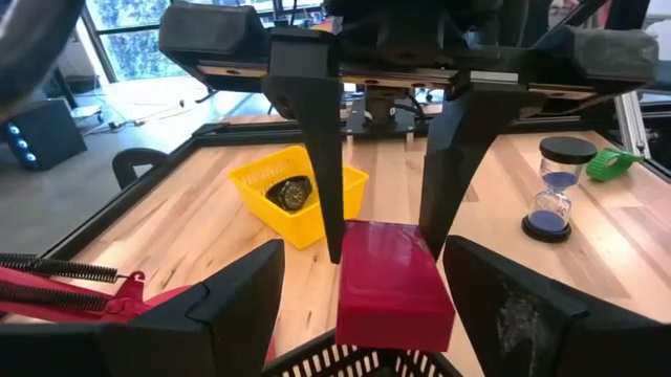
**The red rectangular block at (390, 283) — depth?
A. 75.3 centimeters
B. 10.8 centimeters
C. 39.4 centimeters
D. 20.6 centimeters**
B

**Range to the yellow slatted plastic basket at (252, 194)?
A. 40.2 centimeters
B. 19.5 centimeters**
A

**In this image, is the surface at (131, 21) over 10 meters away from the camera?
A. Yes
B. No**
B

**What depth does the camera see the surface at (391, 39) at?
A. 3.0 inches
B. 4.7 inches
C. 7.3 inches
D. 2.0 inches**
B

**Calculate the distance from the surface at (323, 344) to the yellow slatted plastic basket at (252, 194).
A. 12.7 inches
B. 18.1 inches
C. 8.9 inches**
C

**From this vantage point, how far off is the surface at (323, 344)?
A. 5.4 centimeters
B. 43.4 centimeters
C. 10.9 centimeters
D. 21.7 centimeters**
D

